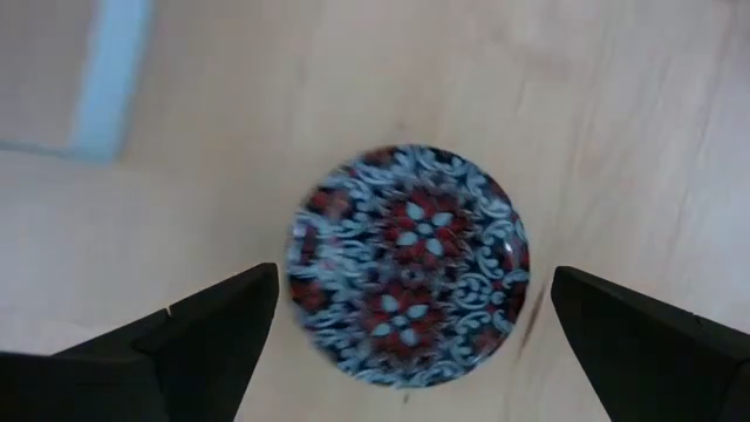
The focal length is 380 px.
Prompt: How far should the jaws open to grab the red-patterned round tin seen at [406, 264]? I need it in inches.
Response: Around 2.5 inches.

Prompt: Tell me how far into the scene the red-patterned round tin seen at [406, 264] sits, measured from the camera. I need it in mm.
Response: Around 95 millimeters.

